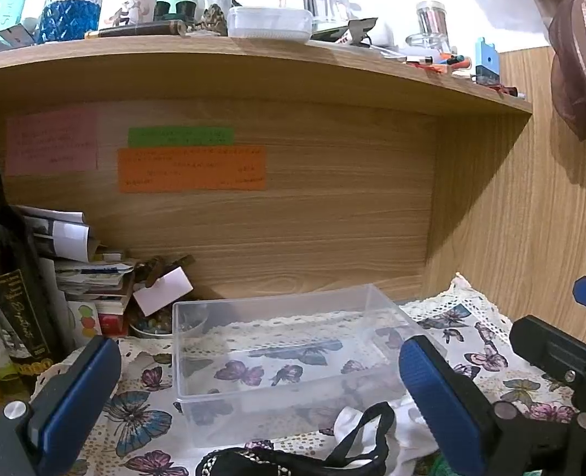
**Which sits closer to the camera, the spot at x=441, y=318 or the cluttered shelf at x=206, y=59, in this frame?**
the cluttered shelf at x=206, y=59

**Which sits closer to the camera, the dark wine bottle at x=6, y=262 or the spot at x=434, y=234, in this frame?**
the dark wine bottle at x=6, y=262

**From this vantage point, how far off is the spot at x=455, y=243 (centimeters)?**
53.5 centimeters

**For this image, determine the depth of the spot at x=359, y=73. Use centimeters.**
27.9 centimeters

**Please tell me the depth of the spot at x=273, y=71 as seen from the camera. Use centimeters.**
28.5 centimeters

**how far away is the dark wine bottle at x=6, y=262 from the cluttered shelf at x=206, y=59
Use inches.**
9.8 inches

